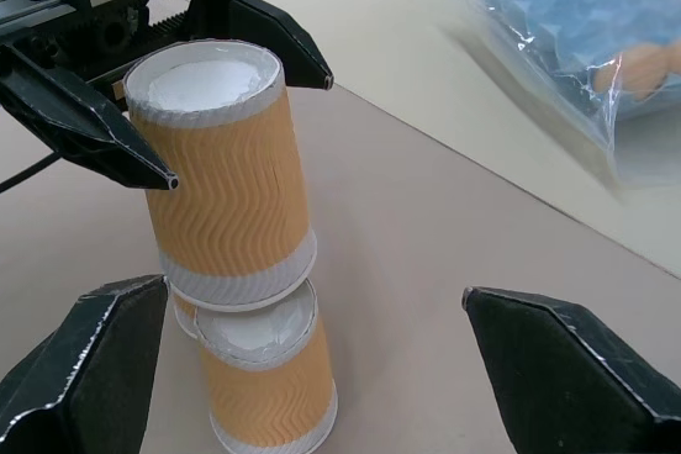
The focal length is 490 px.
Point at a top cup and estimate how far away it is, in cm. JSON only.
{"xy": [209, 105], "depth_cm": 14.7}
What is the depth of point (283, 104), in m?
0.16
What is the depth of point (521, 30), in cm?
42.9
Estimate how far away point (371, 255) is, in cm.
33.5
